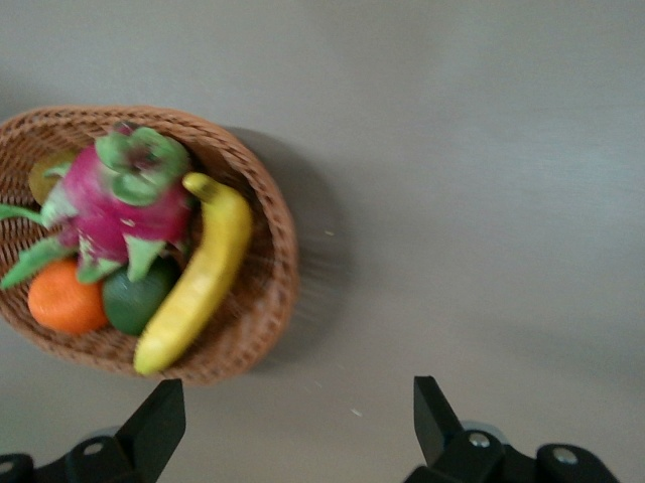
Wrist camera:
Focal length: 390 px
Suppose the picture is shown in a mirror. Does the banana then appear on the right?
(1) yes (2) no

1

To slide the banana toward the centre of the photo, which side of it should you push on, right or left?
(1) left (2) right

1

